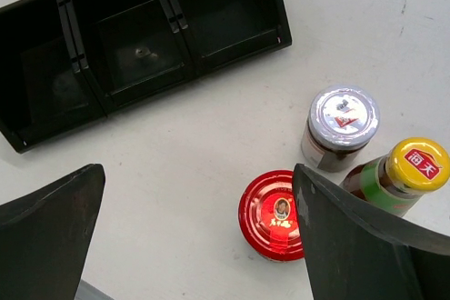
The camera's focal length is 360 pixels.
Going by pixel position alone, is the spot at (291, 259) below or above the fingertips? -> below
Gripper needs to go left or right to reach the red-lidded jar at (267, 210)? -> right
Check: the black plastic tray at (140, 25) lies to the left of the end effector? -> yep
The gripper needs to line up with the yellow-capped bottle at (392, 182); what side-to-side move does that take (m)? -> 0.116 m right
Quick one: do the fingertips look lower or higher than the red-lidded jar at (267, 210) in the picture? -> higher
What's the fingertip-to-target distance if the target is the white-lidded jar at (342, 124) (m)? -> 0.207 m
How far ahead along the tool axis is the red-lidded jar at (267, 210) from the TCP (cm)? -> 4.0 cm
